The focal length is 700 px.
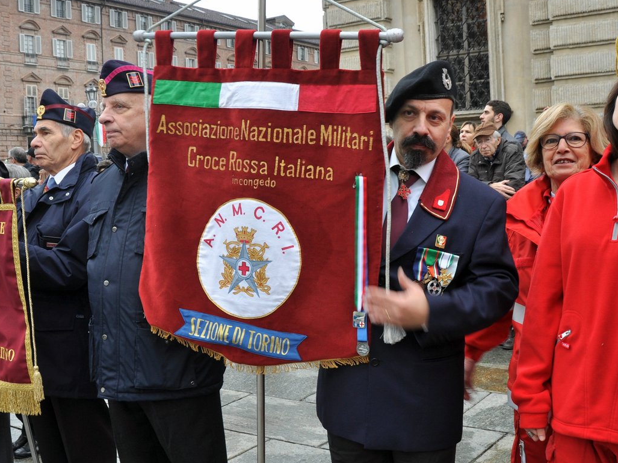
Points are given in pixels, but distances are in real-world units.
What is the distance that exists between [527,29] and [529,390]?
36.6 feet

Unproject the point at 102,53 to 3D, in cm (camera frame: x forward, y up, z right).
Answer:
(5552, 1426, -1650)

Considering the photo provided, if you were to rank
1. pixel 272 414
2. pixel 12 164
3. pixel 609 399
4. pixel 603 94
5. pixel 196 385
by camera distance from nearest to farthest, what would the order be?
pixel 609 399, pixel 196 385, pixel 272 414, pixel 12 164, pixel 603 94

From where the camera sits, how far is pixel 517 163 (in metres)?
7.04

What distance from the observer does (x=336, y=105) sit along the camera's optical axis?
2.51m

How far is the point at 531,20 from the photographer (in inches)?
484

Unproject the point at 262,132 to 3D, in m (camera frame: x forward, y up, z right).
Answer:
(2.59, 0.36, -0.17)

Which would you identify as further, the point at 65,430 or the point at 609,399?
the point at 65,430

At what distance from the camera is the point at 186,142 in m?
2.70

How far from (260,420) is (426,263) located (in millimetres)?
941

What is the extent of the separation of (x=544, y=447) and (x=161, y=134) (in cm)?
195

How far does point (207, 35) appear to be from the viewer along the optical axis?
261 centimetres

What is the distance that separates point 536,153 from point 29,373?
2.65m

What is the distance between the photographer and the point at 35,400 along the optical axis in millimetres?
3211

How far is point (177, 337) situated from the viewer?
2745mm

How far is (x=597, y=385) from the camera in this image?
233cm

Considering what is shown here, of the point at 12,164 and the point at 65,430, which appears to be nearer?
the point at 65,430

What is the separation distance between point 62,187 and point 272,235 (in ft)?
5.42

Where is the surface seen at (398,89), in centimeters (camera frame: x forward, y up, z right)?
(261, 52, 33)

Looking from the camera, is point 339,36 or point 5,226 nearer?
point 339,36

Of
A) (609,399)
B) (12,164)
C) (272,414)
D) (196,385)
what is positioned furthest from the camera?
(12,164)

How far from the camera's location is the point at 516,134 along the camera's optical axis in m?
9.77

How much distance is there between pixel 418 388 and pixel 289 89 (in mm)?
1175
